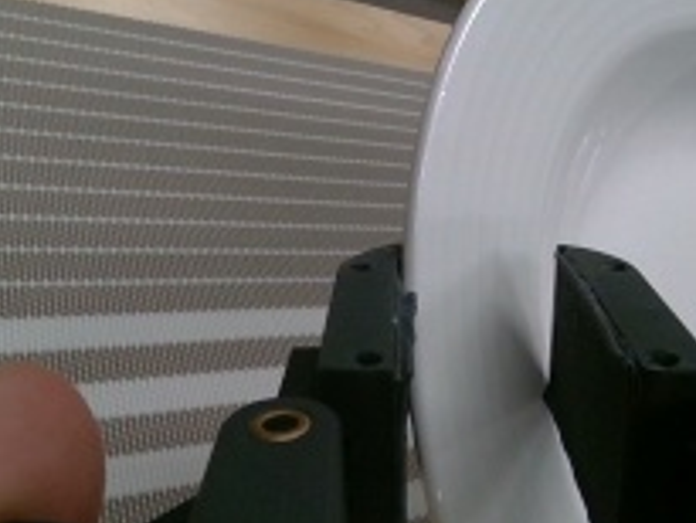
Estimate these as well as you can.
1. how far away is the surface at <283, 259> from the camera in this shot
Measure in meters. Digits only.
0.273
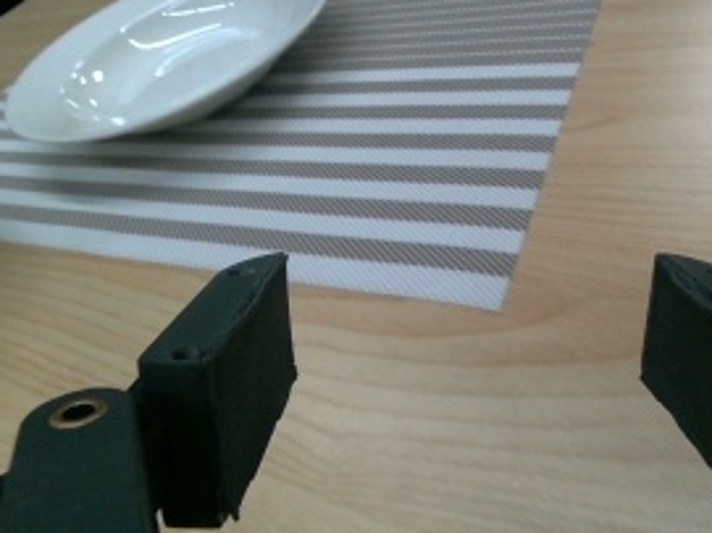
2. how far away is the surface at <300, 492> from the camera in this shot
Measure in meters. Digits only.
0.175
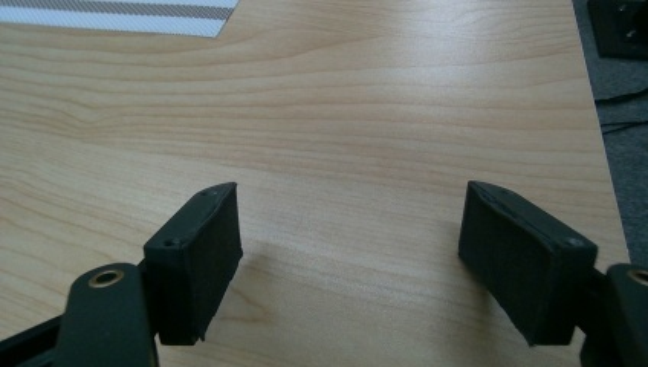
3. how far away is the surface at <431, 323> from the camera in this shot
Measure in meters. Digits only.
0.094
